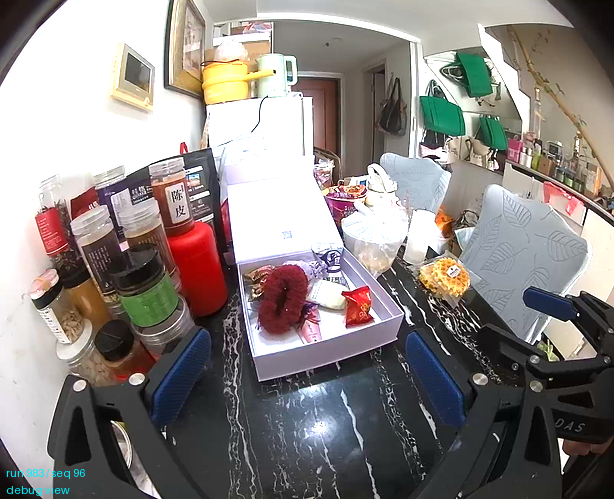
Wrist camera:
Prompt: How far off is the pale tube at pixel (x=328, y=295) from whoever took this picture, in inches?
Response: Around 16.0in

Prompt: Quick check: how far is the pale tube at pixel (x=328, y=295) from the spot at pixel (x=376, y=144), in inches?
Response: Around 121.1in

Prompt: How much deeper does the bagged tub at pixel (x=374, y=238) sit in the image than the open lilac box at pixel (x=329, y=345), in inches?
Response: Around 6.2in

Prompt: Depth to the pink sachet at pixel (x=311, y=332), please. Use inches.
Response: Around 14.0in

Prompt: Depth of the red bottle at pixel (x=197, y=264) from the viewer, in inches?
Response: Around 13.7in

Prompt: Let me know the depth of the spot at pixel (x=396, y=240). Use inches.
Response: Around 17.9in

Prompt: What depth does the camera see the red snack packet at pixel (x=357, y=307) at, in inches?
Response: Around 14.2in

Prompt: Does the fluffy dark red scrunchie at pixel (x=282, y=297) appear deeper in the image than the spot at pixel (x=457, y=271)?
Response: No

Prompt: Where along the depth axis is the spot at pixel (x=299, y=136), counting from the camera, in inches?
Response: Around 41.0in

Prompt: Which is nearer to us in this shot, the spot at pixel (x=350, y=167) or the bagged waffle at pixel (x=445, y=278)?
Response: The bagged waffle at pixel (x=445, y=278)

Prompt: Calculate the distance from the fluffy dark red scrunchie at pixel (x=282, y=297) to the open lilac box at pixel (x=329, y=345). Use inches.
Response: Around 4.0in

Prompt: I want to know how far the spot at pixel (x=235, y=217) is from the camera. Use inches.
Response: Around 19.3in

